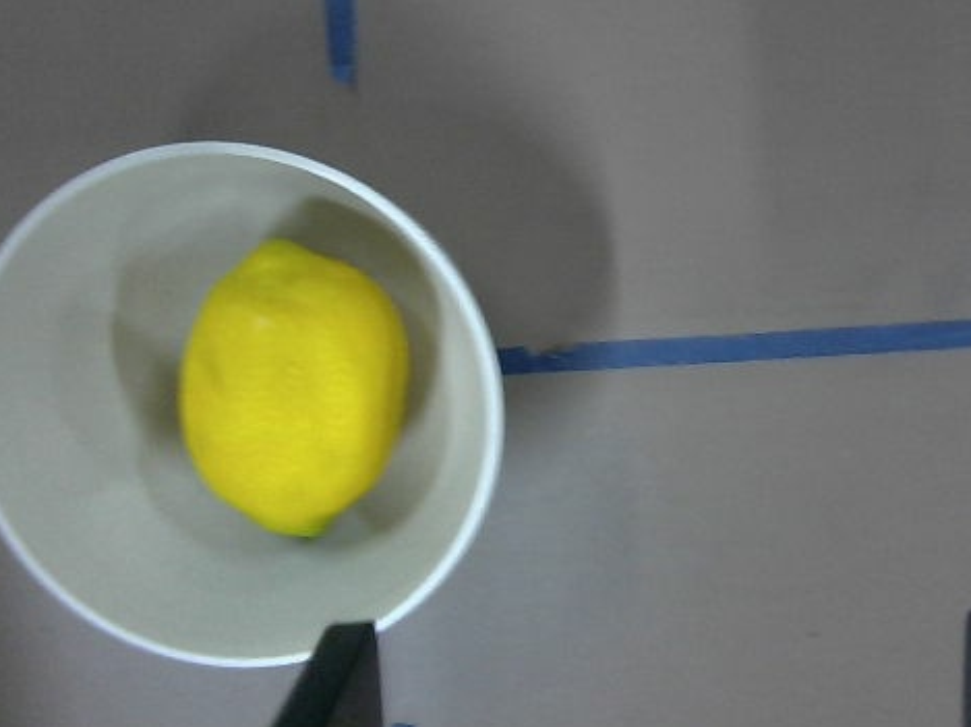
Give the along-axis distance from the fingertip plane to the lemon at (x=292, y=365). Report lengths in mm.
113 mm.
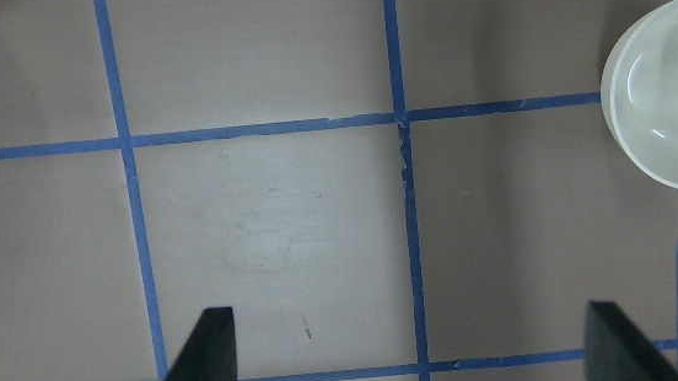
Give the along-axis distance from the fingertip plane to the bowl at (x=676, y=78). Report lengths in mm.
335 mm.
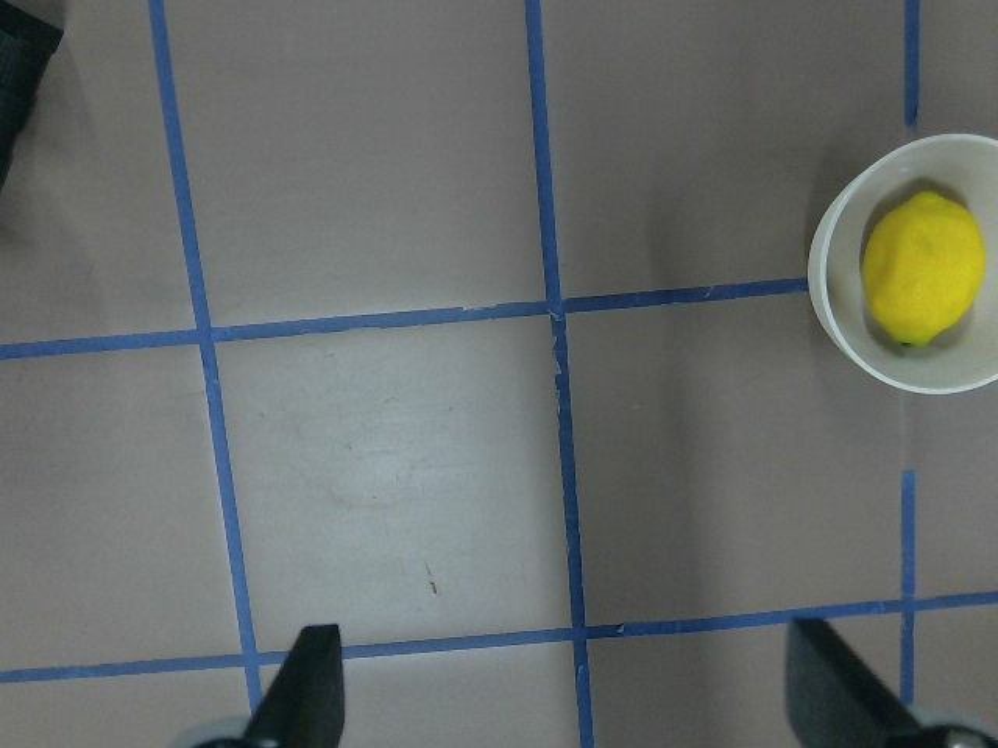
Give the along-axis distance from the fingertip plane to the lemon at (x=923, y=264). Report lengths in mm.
284 mm.
